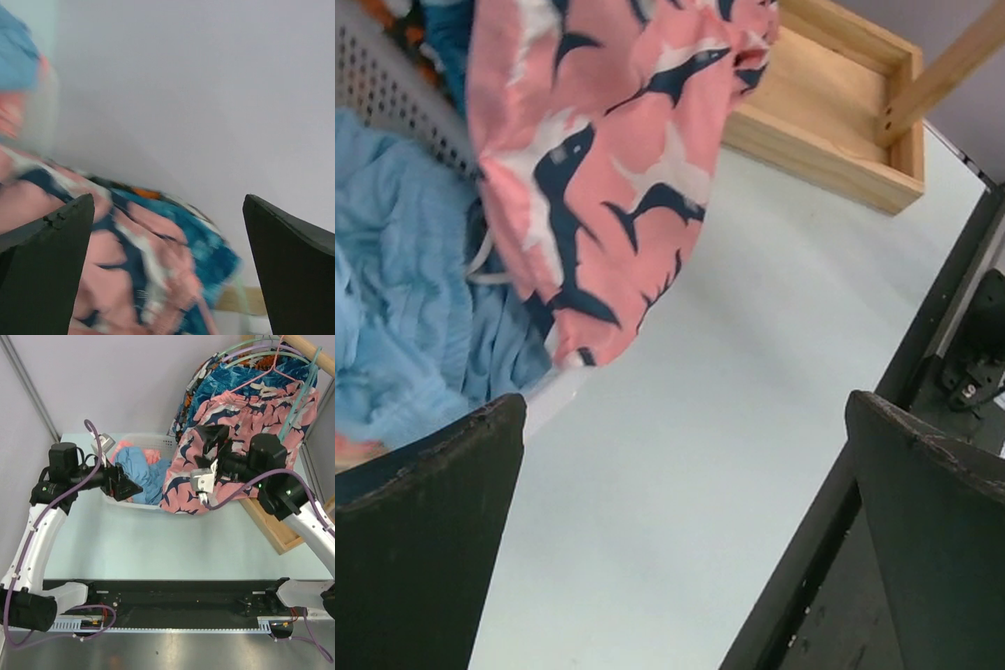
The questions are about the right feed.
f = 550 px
The hand is nearer to either the basket located at (364, 83) or the light-blue garment located at (364, 265), and that one is the light-blue garment.
